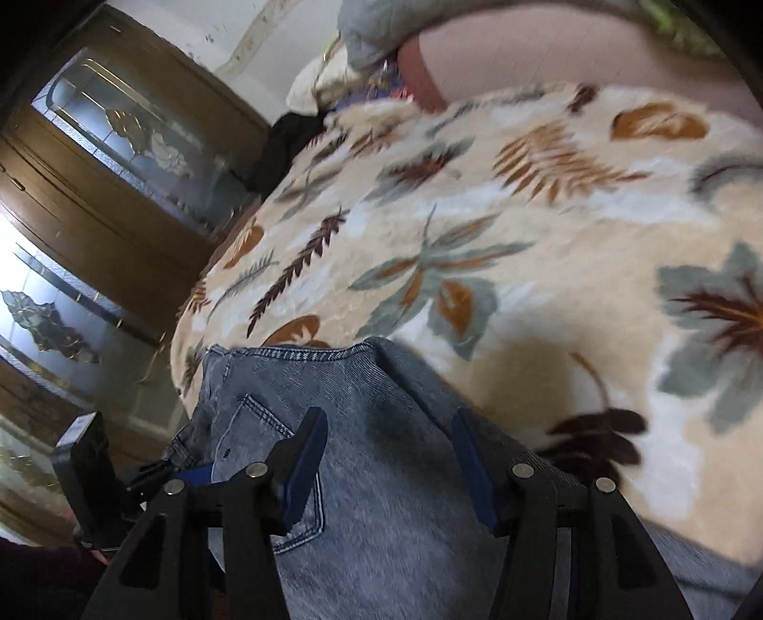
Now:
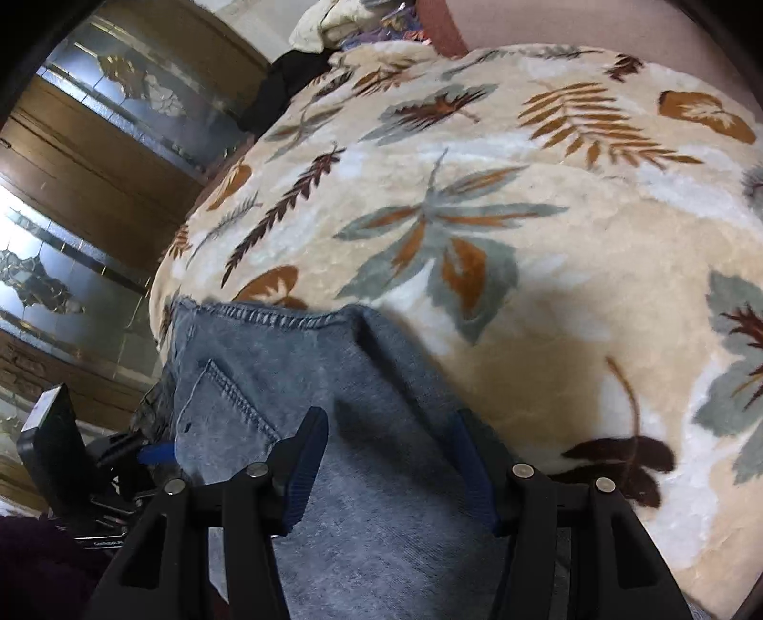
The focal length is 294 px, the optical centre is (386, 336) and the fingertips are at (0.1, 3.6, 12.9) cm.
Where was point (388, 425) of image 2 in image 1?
[405, 426]
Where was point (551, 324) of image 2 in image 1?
[526, 335]
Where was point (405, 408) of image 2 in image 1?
[418, 411]
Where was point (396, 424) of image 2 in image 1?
[411, 425]
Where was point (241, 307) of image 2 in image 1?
[275, 349]
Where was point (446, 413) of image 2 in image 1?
[450, 414]
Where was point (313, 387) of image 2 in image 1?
[343, 404]
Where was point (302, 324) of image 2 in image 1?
[331, 357]
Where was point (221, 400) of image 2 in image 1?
[259, 427]
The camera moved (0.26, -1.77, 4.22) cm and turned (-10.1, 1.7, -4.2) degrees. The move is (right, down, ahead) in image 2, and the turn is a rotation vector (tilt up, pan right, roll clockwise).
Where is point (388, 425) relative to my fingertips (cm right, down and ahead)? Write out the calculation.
In image 1: (405, 426)
Lens distortion: small
With the camera's turn undone = (405, 426) rotated by (10.1, -1.7, 4.2) degrees = (391, 372)
Parallax in y = 372 - 425 = -53 px
Pixels from centre = 372 - 336 = 36 px
Depth = (focal length * move down - pixels from centre * move ahead) / parallax = (294 * (-1.77) - 36 * 4.22) / (-53) = (-520.38 - 151.92) / (-53) = -672.3 / (-53) = 12.7 cm
Right of the camera ≈ 0.1 cm
Down from the camera ≈ 4.0 cm
Offset = (right, down, depth) - fingertips = (0.1, 4.0, 12.7) - (0.1, 3.6, 12.9) = (0.0, 0.4, -0.2) cm
Between the fingers? yes
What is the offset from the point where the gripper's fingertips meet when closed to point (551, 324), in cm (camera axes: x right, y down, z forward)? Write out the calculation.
In image 1: (526, 335)
Lens distortion: too large to triangulate
Estimated depth ≈ 12.6 cm
Right of the camera ≈ 8.0 cm
Down from the camera ≈ -0.6 cm
Offset = (right, down, depth) - fingertips = (8.0, -0.6, 12.6) - (0.1, 3.6, 12.9) = (7.9, -4.2, -0.3) cm
Between the fingers? no
